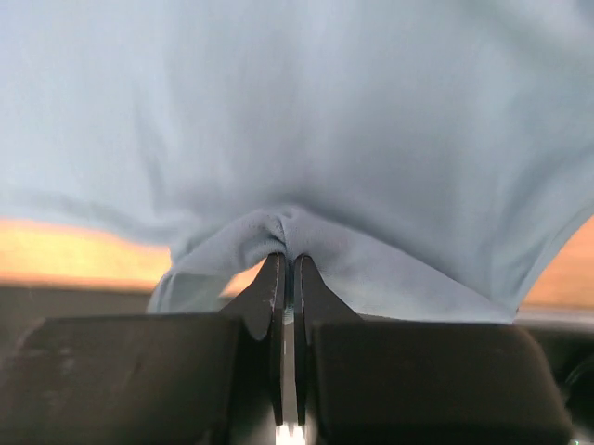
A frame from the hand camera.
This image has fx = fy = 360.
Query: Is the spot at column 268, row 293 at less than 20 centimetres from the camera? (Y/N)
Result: Y
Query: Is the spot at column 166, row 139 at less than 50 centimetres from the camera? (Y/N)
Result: Y
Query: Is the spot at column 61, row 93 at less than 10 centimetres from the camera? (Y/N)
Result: N
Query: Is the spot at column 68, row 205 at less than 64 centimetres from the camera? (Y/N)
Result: Y
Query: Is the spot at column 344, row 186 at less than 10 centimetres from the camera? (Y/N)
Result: N
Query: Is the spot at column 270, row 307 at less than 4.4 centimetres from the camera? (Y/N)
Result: N
